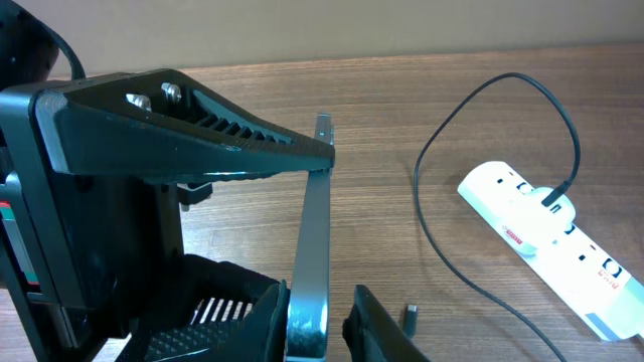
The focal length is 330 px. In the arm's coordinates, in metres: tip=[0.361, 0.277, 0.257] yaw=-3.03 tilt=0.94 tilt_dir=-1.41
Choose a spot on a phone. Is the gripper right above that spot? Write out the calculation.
Phone: pixel (314, 231)
Going straight down, the gripper lands at: (318, 299)
Error right in the image ≈ -0.001 m
Error up in the image ≈ 0.017 m
Image right, in the arm's axes = (cos(yaw), sin(yaw)) = (cos(-3.03), sin(-3.03)) = (-0.994, -0.111)
Image up, in the arm's axes = (-sin(yaw), cos(yaw)) = (0.111, -0.994)
Move = error right × image right + error up × image up = -0.001 × (-0.994, -0.111) + 0.017 × (0.111, -0.994) = (0.003, -0.017) m
Goal = tip + move = (0.361, 0.277) + (0.003, -0.017) = (0.364, 0.260) m
Length of the move = √(0.003² + (-0.017)²) = 0.017 m
Lined up (within 0.02 m)? 0.017 < 0.02, so yes
